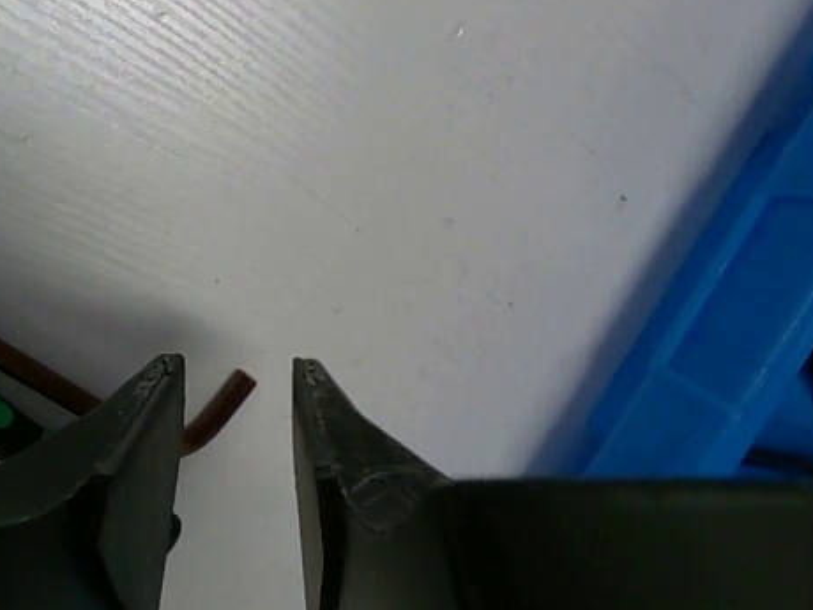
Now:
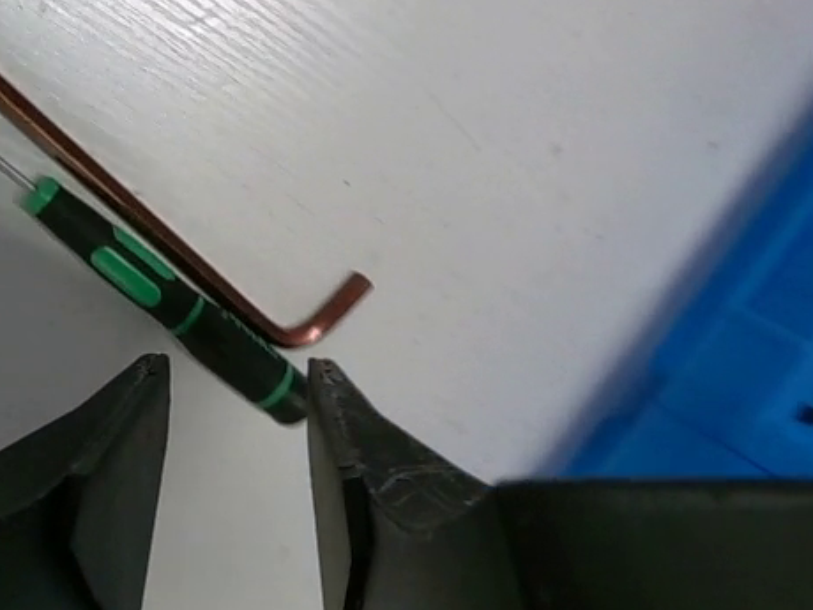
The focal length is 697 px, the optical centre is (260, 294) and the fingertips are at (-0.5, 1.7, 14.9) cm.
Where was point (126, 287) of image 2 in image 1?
out of view
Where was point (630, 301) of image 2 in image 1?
[554, 367]
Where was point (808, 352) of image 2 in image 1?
[733, 416]
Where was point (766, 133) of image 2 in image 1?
[684, 179]
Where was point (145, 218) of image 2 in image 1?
out of view
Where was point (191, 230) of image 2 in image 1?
[48, 349]
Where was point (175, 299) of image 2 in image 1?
[26, 425]
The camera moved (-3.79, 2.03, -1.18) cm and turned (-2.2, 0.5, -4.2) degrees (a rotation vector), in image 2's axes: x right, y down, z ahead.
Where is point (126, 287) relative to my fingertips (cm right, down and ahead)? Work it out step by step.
Match in image 1: out of view, so can't triangulate
Depth by eye ≈ 17.6 cm
Right of the camera = (x − centre x) × depth ÷ focal length = (126 − 260) × 17.6 ÷ 697 = -3.4 cm
Down from the camera = (y − centre y) × depth ÷ focal length = (287 − 294) × 17.6 ÷ 697 = -0.2 cm
From the fingertips = (right, down, depth) − fingertips = (-3.4, -0.2, 17.6) − (-0.5, 1.7, 14.9) = (-2.9, -1.9, 2.7) cm
Between the fingers? no
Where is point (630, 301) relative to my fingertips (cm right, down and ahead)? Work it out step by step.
Match in image 1: (554, 367)
Lens distortion: small
With the camera's turn undone = (554, 367) rotated by (2.2, -0.5, 4.2) degrees = (541, 361)
Disparity in x = 541 − 630 = -89 px
Pixels from centre = 541 − 260 = 281 px
Depth = (focal length × move right − pixels from centre × move ahead) ÷ disparity = (697 × (-3.79) − 281 × (-1.18)) ÷ (-89) = (-2641.63 − (-331.58)) ÷ (-89) = -2310.05 ÷ (-89) = 26.0 cm
Right of the camera = (x − centre x) × depth ÷ focal length = (630 − 260) × 26.0 ÷ 697 = 13.8 cm
Down from the camera = (y − centre y) × depth ÷ focal length = (301 − 294) × 26.0 ÷ 697 = 0.3 cm
From the fingertips = (right, down, depth) − fingertips = (13.8, 0.3, 26.0) − (-0.5, 1.7, 14.9) = (14.3, -1.4, 11.1) cm
Between the fingers? no
